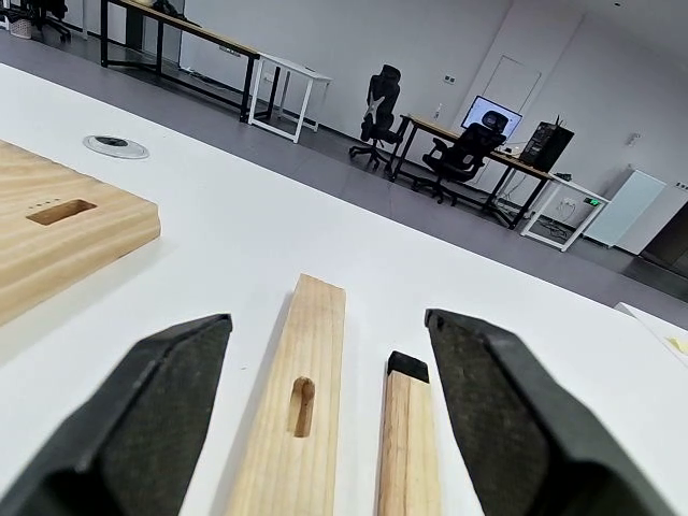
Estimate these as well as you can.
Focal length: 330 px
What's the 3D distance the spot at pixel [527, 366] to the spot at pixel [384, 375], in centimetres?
About 17.6 centimetres

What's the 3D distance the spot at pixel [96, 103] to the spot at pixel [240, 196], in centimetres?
About 29.0 centimetres

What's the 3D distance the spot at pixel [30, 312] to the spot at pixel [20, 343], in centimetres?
About 2.3 centimetres

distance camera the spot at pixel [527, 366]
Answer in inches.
About 2.5 inches

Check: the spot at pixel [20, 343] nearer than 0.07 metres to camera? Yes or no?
No

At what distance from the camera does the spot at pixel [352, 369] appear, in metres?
About 0.226 metres

